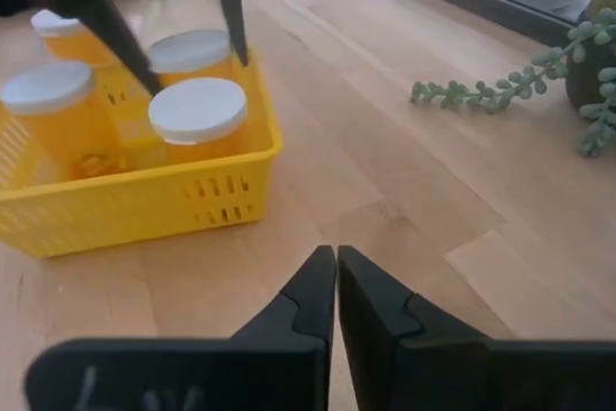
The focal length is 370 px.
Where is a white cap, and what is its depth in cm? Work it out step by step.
Location: (197, 109)
Endpoints: (151, 122), (245, 98)
Span in the image = √((245 - 151)² + (122 - 98)²) = 97 px
Real span ≈ 4.5 cm
Depth = focal length × real span / span in the image = 370 × 4.5 / 97 = 17.2 cm
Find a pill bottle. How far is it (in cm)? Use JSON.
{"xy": [48, 96], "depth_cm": 18.7}
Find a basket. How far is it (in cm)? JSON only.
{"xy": [56, 217], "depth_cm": 17.3}
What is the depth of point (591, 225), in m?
0.204
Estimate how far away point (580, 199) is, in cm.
21.7
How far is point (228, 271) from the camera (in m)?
0.193
